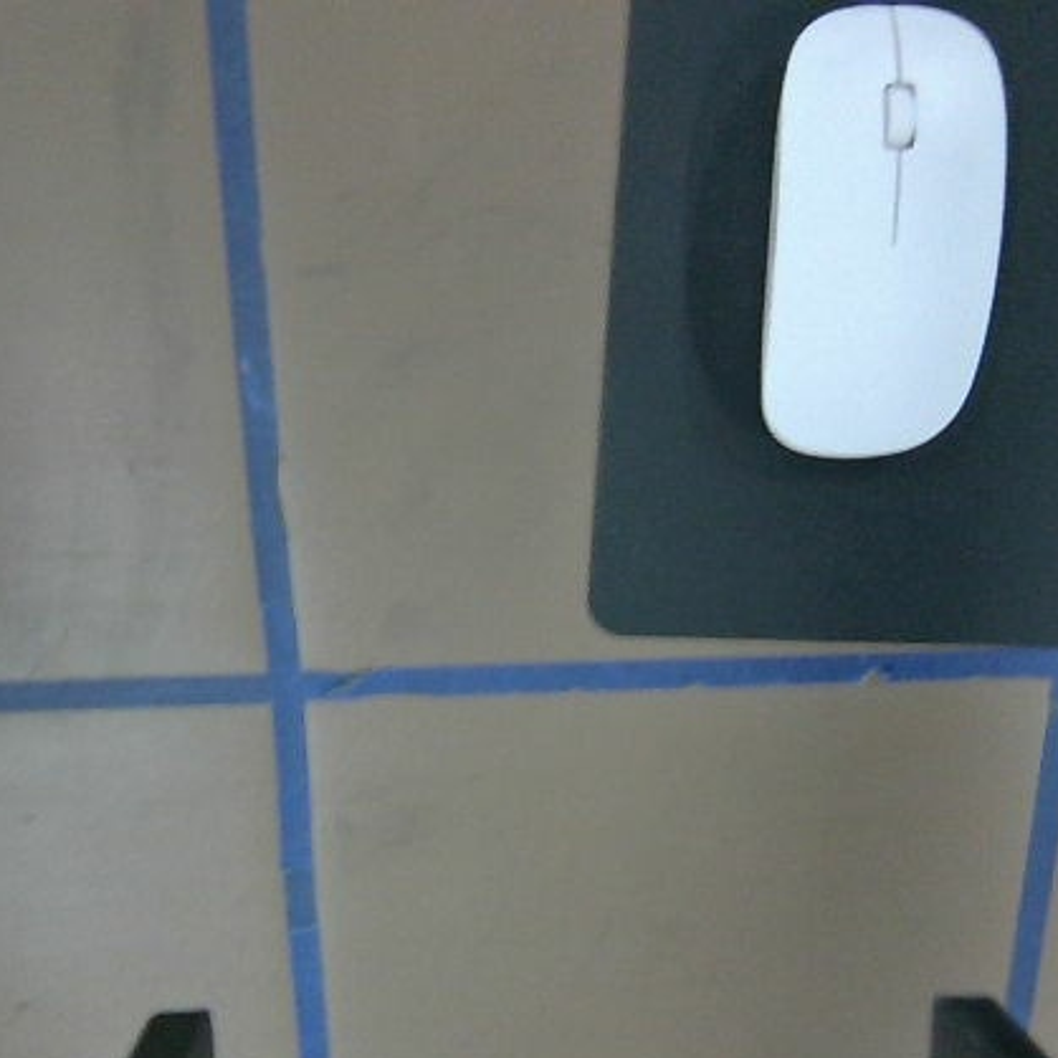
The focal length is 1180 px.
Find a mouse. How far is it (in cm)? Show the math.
Location: (882, 226)
Endpoints: (771, 226), (1001, 241)
Span in pixels = √((1001 − 771)² + (241 − 226)²) = 230 px
True span ≈ 5.9 cm
Distance = focal length × true span / span in pixels = 1180 × 5.9 / 230 = 30.3 cm
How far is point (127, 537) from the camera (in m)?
0.332
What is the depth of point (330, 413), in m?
0.323
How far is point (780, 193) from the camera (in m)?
0.290
